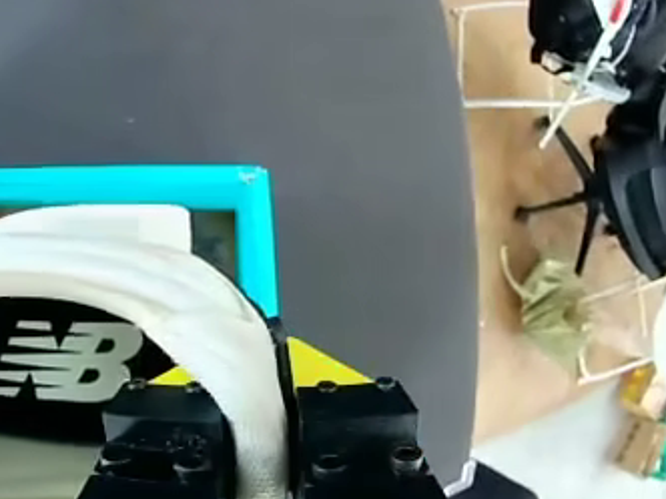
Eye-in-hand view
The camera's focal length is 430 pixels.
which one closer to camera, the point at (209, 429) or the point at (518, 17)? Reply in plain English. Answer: The point at (209, 429) sits closer.
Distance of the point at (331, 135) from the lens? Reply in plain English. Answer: 37.2 cm or so.
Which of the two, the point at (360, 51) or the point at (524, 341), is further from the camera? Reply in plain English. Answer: The point at (524, 341) is deeper.
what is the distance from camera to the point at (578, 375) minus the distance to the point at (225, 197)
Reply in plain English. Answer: Something like 125.9 cm.
